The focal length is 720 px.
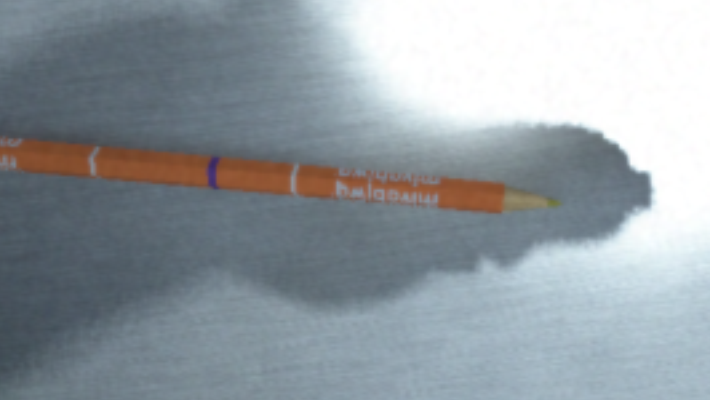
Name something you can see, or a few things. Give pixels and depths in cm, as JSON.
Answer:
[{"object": "pencil", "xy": [217, 172], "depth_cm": 17.6}]

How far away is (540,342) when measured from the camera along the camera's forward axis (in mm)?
180

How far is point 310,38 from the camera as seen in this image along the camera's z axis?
170 mm

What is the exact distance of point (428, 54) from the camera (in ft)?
0.543

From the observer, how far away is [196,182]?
0.582ft

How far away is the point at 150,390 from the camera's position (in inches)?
8.05
